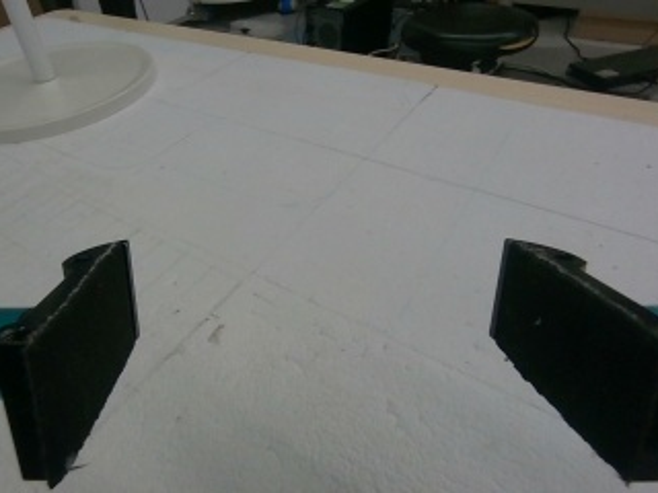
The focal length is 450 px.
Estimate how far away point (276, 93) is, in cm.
38.3
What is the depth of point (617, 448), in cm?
7.0
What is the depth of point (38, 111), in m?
0.37
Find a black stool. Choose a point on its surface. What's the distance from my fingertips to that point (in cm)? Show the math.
Where the fingertips would meet: pixel (301, 280), depth ≈ 11.2 cm
Black stool: pixel (461, 35), depth ≈ 97.1 cm
Ahead = object depth - fingertip depth = 97.1 - 11.2 = 85.9 cm
Right of the fingertips ≈ 42.0 cm
Down from the fingertips ≈ -47.3 cm
Straight-line distance = √(ahead² + right² + down²) = √(85.9² + 42.0² + (-47.3)²) = 106.7 cm
